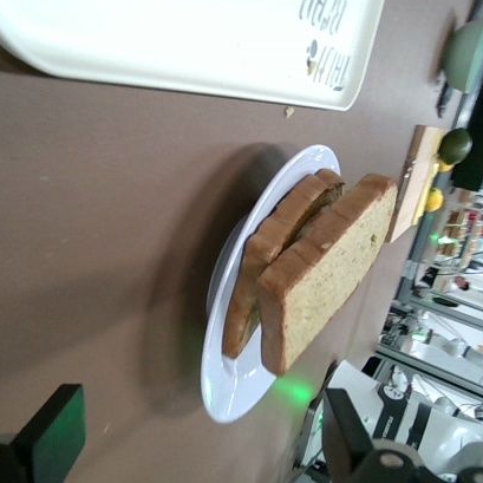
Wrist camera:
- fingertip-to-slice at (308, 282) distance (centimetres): 13.2
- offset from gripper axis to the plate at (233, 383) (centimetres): right by 1.0 and down by 6.3
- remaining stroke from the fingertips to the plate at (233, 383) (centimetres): 18.8
